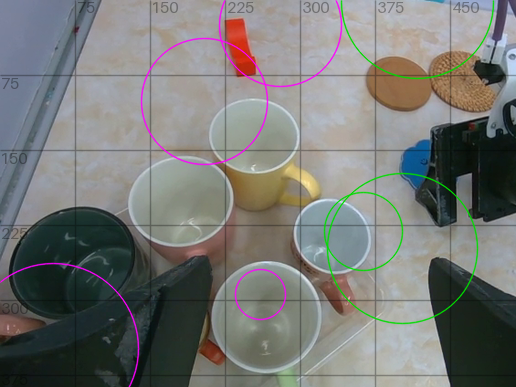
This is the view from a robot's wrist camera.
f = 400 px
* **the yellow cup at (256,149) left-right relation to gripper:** Left.
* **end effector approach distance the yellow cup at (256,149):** 24.8 centimetres.
